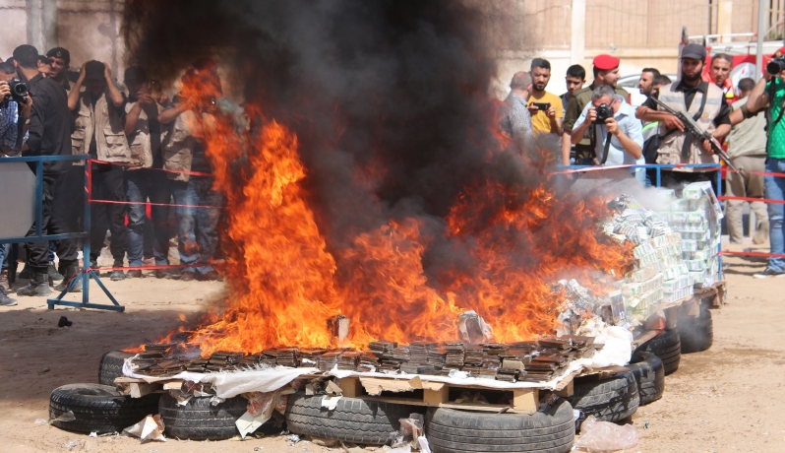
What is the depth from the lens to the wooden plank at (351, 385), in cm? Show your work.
Edges: (339, 386), (362, 386)
Physical span across the line of sight ≈ 14.6 cm
Span in the image = 362 − 339 = 23 px
Focal length ≈ 830 px
Distance from the camera = focal length × physical span / span in the image = 830 × 14.6 / 23 = 526.9 cm
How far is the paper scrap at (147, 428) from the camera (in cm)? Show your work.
Edges: (122, 431), (164, 427)
Physical span across the line of sight ≈ 27.1 cm
Span in the image = √((164 − 122)² + (431 − 427)²) = 42 px
Distance from the camera = focal length × physical span / span in the image = 830 × 27.1 / 42 = 535.5 cm
